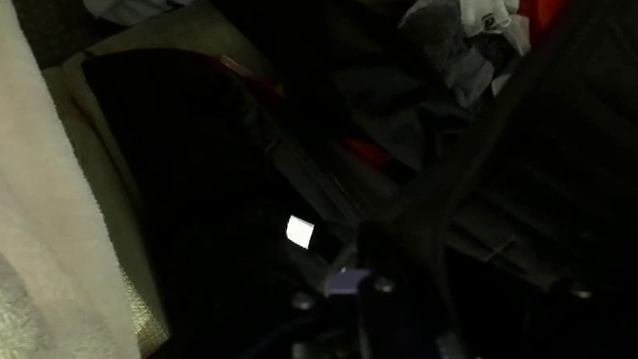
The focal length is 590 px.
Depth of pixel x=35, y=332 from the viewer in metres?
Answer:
0.189 meters
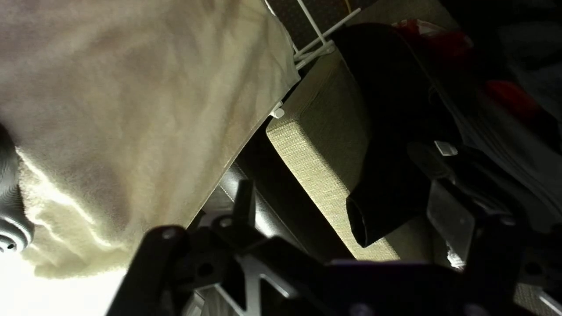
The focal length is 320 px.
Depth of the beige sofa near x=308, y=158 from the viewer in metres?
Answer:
0.637 meters
